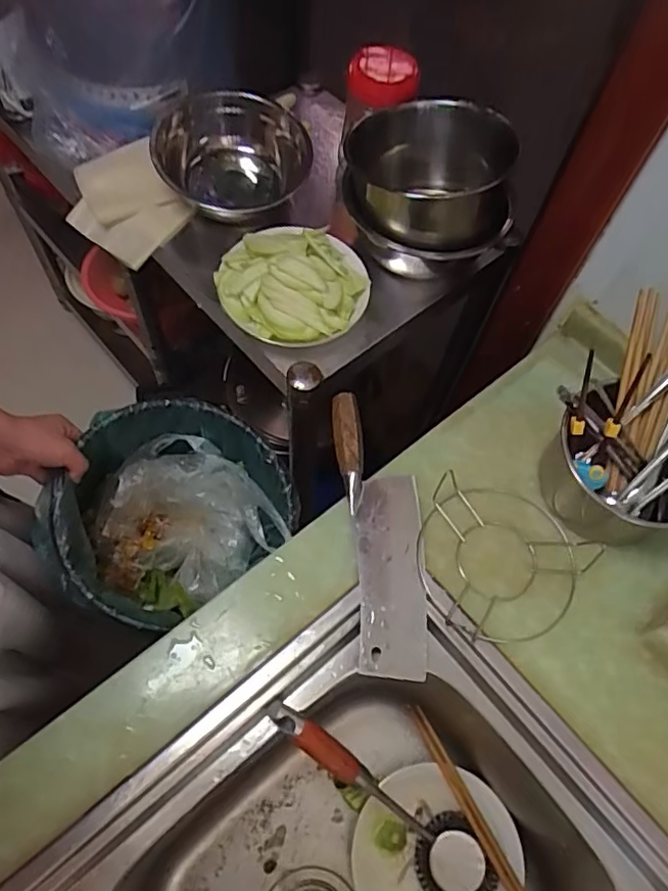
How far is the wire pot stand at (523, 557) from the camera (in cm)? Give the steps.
Endpoints: (422, 517), (571, 607)
True size ≈ 16.9 cm
Size in the image = √((571 - 422)² + (607 - 517)²) = 174 px
Focal length ≈ 590 px
Depth = focal length · true size / size in the image = 590 · 16.9 / 174 = 57.3 cm
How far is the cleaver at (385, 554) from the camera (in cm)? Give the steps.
Endpoints: (351, 393), (383, 677)
True size ≈ 28.5 cm
Size in the image = √((383 - 351)² + (677 - 393)²) = 286 px
Depth = focal length · true size / size in the image = 590 · 28.5 / 286 = 58.8 cm
